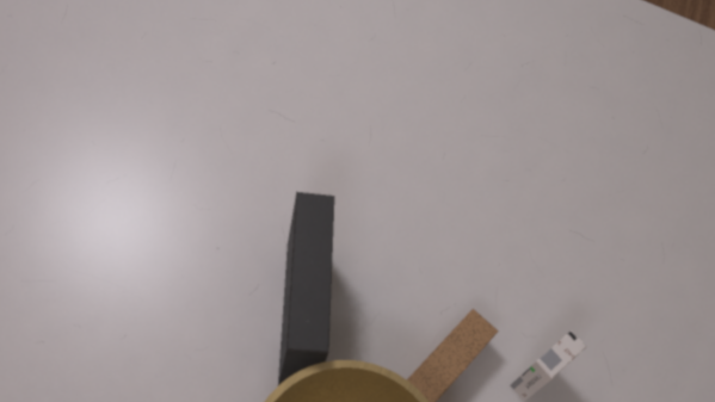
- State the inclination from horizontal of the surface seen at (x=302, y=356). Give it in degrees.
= 89
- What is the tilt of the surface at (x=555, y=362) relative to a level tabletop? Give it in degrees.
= 0
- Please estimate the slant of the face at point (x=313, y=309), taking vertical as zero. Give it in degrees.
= 90
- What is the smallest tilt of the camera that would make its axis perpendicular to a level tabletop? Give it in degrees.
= 32
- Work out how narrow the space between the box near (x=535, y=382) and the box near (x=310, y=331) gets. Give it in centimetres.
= 12.9
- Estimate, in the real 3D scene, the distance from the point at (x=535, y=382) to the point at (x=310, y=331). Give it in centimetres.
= 15.1
